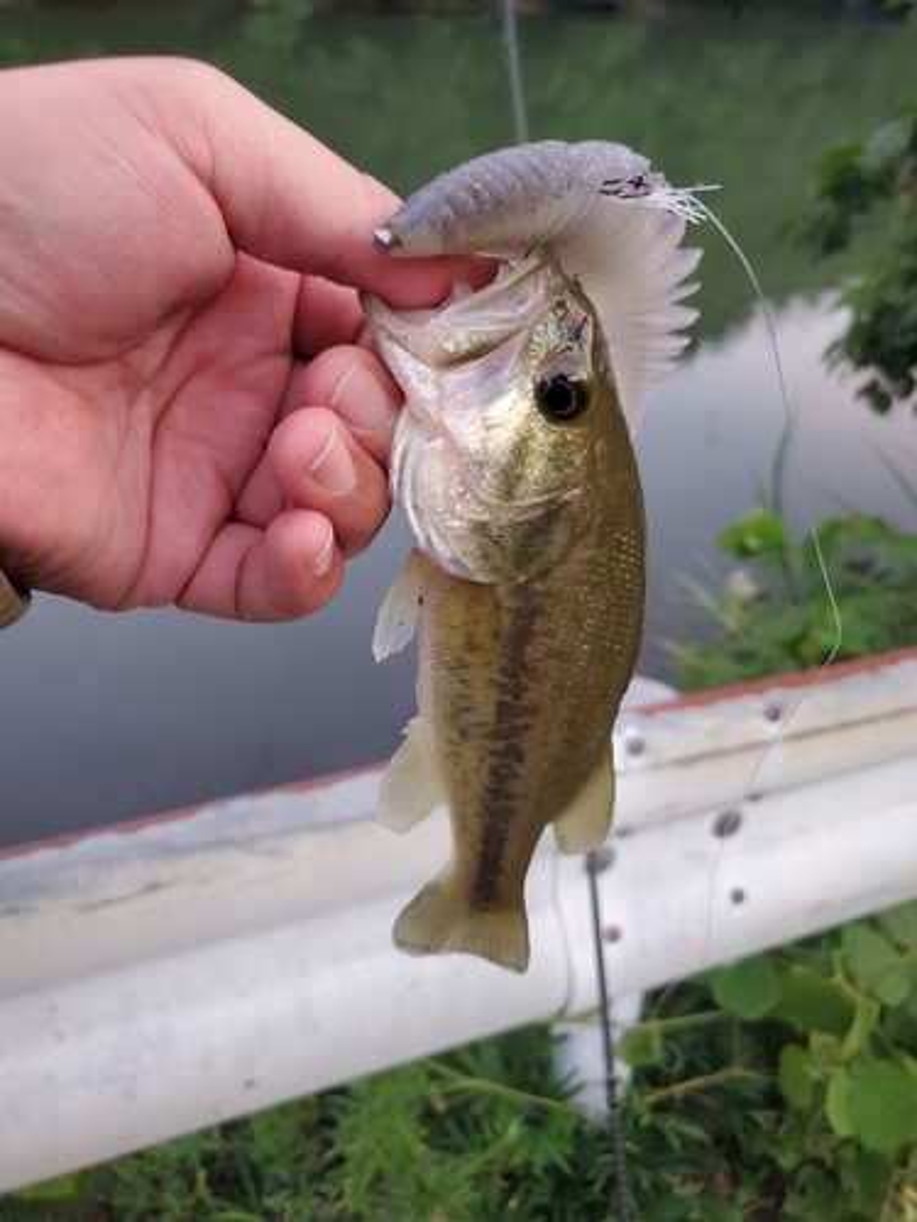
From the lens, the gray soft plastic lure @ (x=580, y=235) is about 29.5 cm away.
